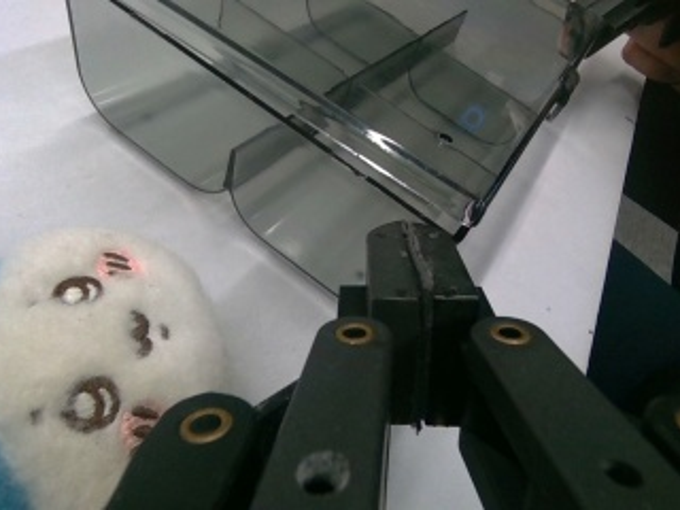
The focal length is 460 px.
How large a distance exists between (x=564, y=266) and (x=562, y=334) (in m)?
0.034

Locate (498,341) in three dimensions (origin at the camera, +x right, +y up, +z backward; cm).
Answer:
(2.4, -1.3, -6.9)

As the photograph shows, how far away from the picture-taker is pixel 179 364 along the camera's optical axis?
3.18 inches

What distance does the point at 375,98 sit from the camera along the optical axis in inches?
8.11

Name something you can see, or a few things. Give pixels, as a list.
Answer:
- box [332, 96]

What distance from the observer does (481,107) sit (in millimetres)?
232

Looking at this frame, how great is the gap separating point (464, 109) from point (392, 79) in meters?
0.039

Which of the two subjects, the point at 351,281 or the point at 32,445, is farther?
the point at 351,281

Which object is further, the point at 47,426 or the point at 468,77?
the point at 468,77

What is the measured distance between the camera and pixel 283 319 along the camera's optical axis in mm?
129

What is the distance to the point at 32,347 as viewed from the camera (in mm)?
74

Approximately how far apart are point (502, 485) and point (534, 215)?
5.98 inches

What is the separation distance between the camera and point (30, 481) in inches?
2.62

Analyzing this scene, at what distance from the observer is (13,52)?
0.517 feet

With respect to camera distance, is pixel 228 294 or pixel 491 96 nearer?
pixel 228 294

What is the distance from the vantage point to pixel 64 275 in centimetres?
8.4

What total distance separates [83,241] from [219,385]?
0.039 metres

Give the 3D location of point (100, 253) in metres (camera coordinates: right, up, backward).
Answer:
(-0.046, 0.000, -0.090)
